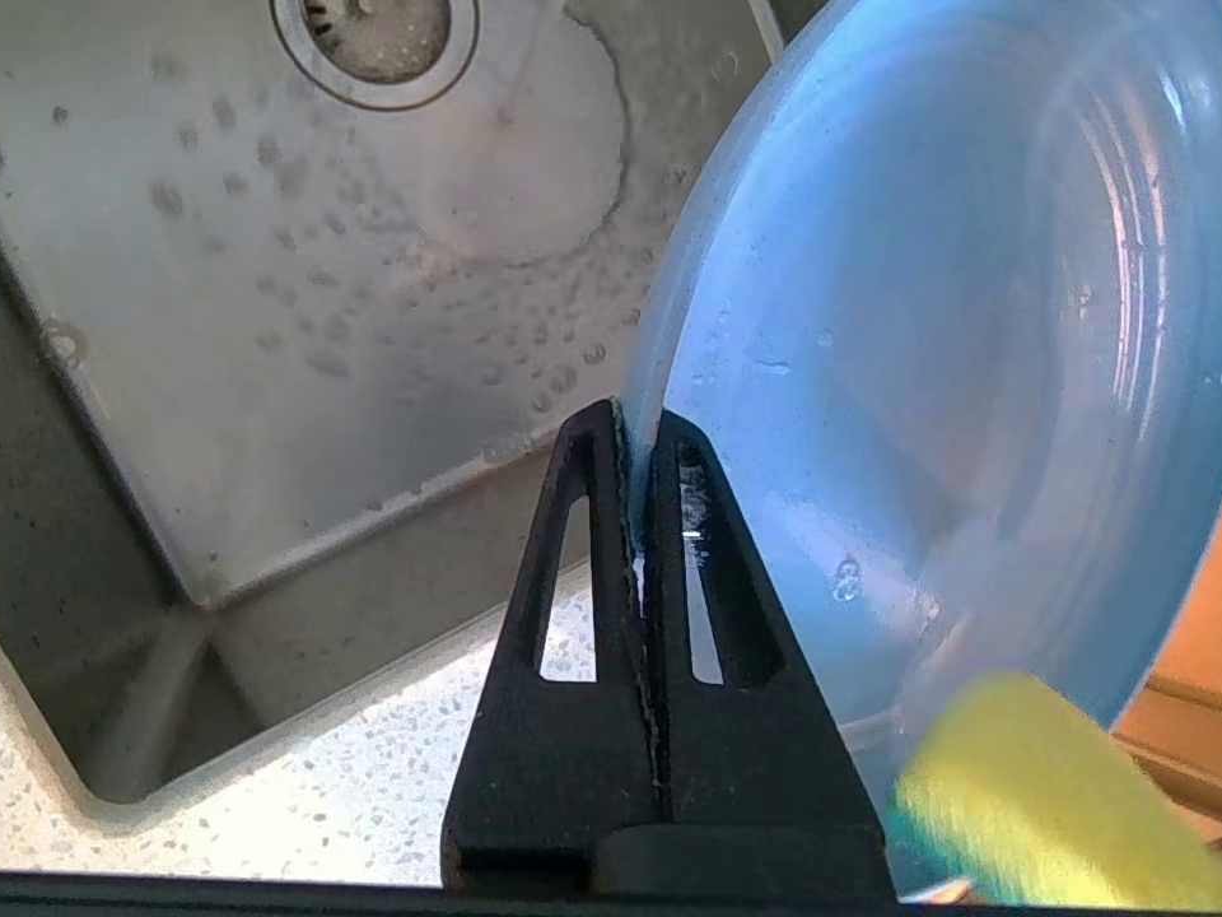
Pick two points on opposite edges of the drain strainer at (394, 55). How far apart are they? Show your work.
Real size ≈ 10.3 cm
Endpoints: (290, 55), (470, 55)
Apparent size = 470 - 290 = 180 px
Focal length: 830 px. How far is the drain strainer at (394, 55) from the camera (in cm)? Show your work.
Distance = focal length · real size / apparent size = 830 · 10.3 / 180 = 47.5 cm
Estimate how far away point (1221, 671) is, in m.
1.09
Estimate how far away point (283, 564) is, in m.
0.46
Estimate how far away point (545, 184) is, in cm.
50.6
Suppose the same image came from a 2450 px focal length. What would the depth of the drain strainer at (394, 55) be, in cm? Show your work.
Distance = focal length · real size / apparent size = 2450 · 10.3 / 180 = 140.2 cm
